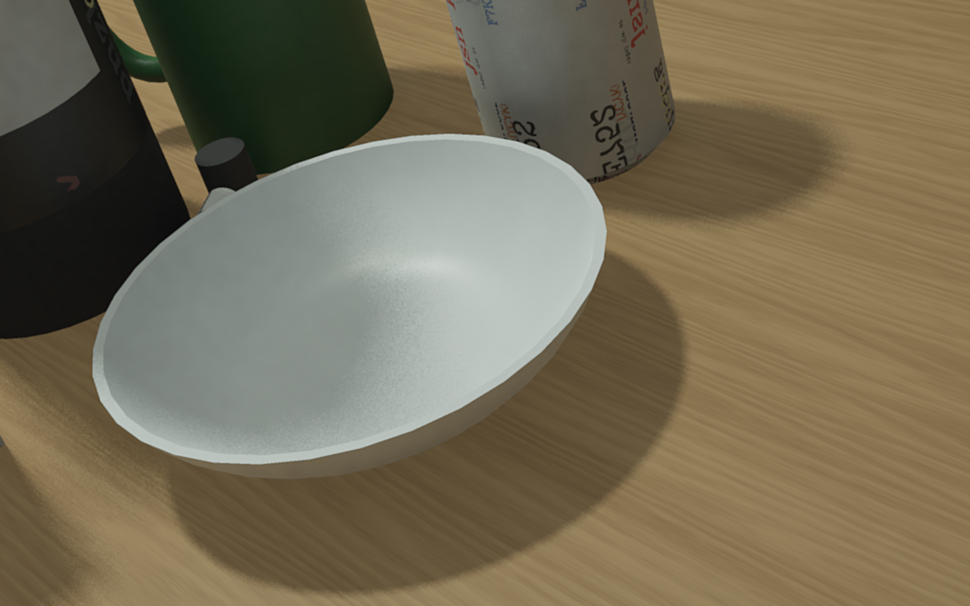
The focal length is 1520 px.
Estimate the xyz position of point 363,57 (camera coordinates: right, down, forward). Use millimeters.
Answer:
(-43, -88, 543)

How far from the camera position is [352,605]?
36.3cm

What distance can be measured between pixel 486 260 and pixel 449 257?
14mm

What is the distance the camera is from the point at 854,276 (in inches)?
16.36

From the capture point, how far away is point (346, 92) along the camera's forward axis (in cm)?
53.9

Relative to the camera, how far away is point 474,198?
1.510 ft

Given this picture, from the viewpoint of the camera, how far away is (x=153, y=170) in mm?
503

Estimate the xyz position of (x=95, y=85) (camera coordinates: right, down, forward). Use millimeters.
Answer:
(-121, -68, 474)

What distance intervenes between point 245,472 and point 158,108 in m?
0.279

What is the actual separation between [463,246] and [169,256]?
88 millimetres

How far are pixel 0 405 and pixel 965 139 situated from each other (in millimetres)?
304

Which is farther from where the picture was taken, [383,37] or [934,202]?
[383,37]

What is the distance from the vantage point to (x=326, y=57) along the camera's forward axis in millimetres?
528

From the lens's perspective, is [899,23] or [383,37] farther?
[383,37]

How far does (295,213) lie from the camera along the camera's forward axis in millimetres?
472

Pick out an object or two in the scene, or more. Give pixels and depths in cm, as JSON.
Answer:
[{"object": "bowl", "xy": [352, 307], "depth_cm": 45.7}]

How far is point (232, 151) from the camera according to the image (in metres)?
0.525

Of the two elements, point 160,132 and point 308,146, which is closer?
point 308,146
